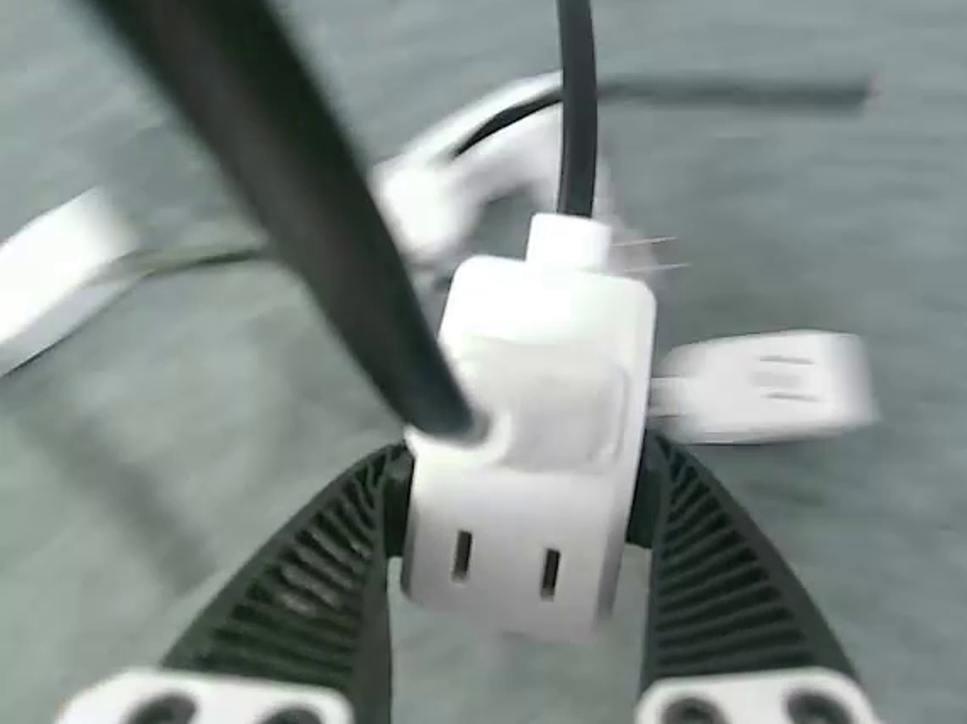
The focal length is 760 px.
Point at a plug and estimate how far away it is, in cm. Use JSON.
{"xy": [782, 385], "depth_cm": 22.8}
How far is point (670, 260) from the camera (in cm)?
26.6
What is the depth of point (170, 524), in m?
0.237
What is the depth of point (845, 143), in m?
0.281
